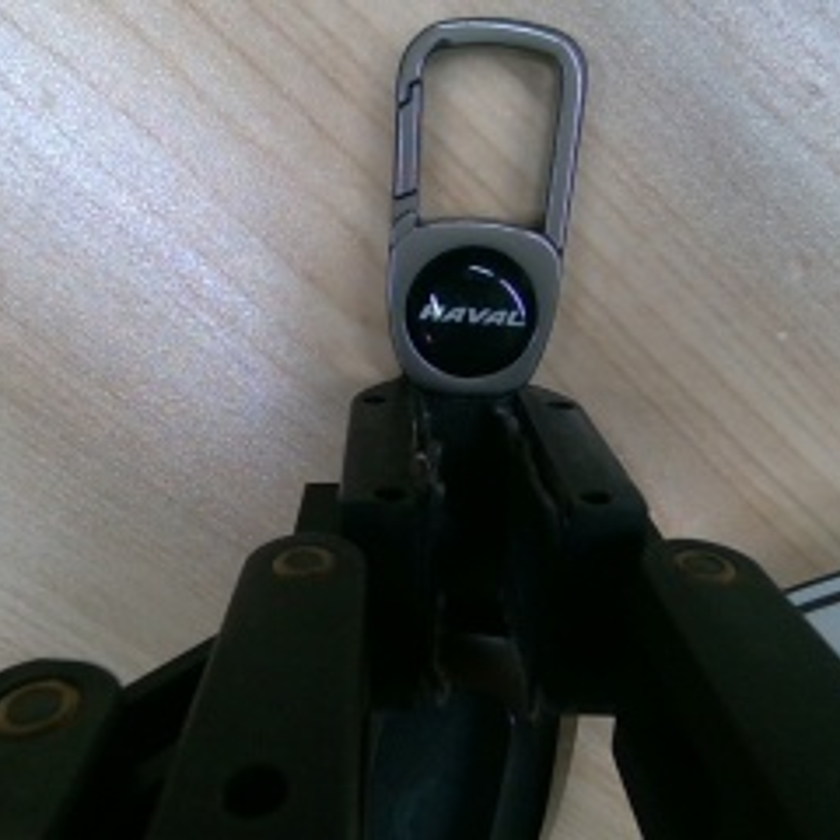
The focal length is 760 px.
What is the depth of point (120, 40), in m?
0.088
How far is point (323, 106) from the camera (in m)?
0.091
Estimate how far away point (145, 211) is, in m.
0.096
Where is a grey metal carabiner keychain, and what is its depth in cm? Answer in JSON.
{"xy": [474, 267], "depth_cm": 7.8}
